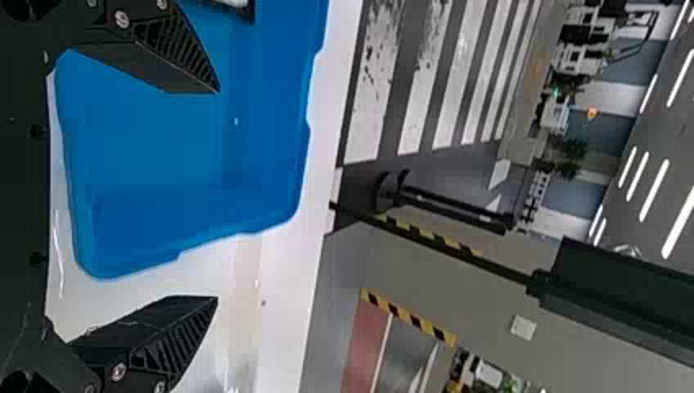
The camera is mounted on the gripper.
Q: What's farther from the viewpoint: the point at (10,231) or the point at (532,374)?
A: the point at (532,374)
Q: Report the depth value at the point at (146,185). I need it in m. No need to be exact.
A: 0.4 meters
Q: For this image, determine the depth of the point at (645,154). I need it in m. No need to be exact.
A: 7.7 meters
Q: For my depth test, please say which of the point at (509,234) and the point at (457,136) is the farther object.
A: the point at (457,136)
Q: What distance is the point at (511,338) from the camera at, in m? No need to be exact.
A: 2.3 meters
